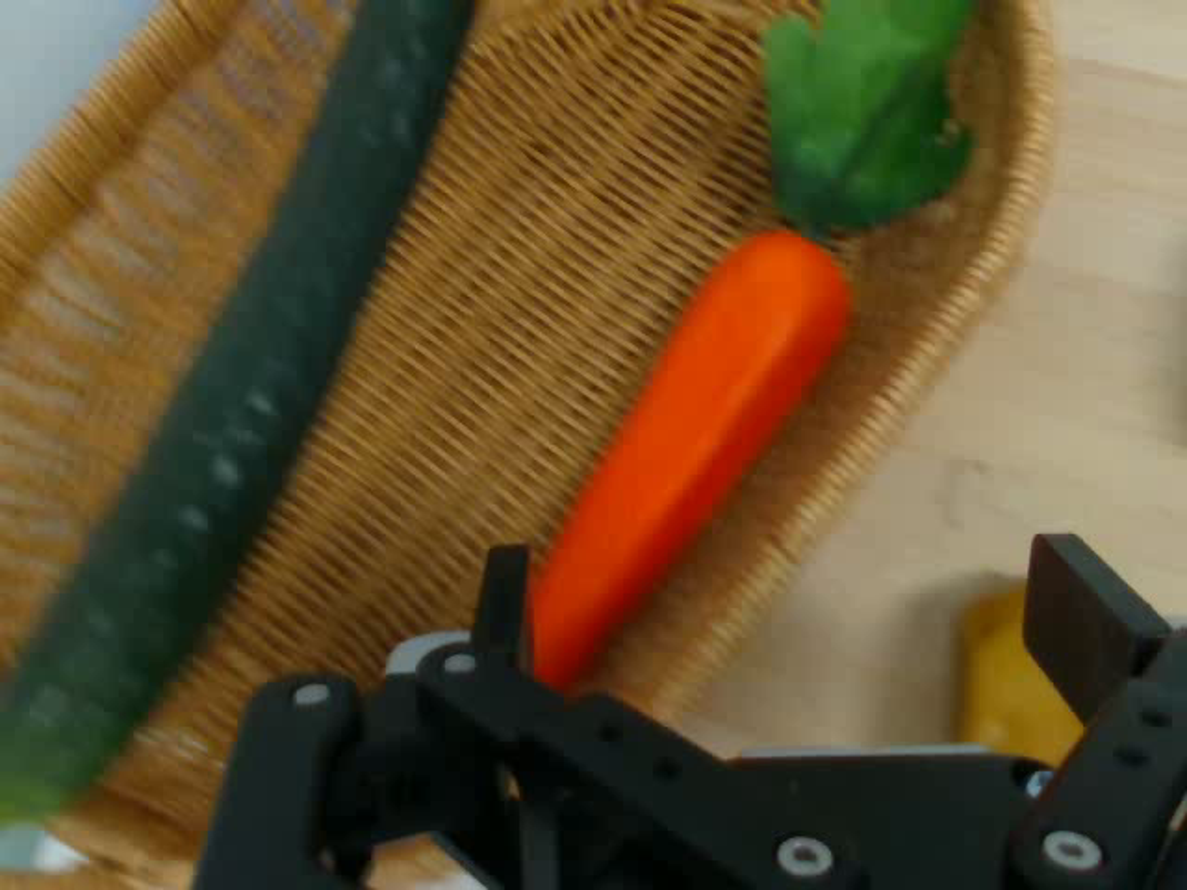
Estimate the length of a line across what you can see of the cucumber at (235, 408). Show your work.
True size ≈ 3.6 cm
Opposite edges: (182, 380), (302, 444)
Size in the image = √((302 - 182)² + (444 - 380)²) = 136 px
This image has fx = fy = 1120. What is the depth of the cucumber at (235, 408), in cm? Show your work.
Depth = focal length × true size / size in the image = 1120 × 3.6 / 136 = 29.6 cm
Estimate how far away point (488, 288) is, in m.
0.384
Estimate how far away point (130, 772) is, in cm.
35.0
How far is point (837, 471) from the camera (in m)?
0.273
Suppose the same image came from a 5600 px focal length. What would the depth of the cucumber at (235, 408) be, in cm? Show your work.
Depth = focal length × true size / size in the image = 5600 × 3.6 / 136 = 148.2 cm
